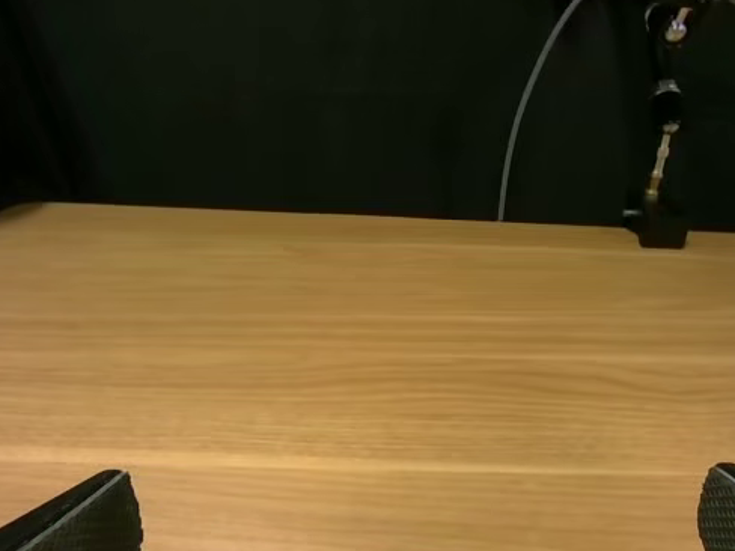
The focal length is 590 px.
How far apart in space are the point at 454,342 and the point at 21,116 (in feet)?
1.822

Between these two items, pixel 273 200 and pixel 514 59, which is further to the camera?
pixel 273 200

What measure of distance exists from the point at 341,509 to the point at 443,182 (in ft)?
1.589

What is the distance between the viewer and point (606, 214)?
712mm

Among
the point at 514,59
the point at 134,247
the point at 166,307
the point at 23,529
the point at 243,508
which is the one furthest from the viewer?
the point at 514,59

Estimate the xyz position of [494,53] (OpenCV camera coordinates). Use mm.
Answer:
(140, -244, 643)

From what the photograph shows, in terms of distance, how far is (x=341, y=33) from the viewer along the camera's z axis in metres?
0.641

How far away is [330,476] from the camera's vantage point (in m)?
0.323

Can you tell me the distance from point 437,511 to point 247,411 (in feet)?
0.439

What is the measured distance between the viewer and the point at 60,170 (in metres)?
0.724

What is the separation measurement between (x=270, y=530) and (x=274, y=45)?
1.709 feet

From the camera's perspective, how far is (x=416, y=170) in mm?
708

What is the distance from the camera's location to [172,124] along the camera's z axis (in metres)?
0.694

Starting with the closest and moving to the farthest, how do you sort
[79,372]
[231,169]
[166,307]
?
[79,372] → [166,307] → [231,169]

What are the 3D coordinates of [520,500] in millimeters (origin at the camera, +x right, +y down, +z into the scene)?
(82, 121, 308)

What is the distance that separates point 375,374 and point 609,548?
179 millimetres

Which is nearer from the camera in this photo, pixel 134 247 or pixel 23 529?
pixel 23 529

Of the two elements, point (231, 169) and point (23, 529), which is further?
point (231, 169)

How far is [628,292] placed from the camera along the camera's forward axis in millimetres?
500

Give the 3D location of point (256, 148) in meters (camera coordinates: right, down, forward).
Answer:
(-0.129, -0.149, 0.703)

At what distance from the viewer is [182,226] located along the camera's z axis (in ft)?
1.966

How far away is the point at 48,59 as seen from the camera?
66.8 centimetres

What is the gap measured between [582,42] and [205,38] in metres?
0.406
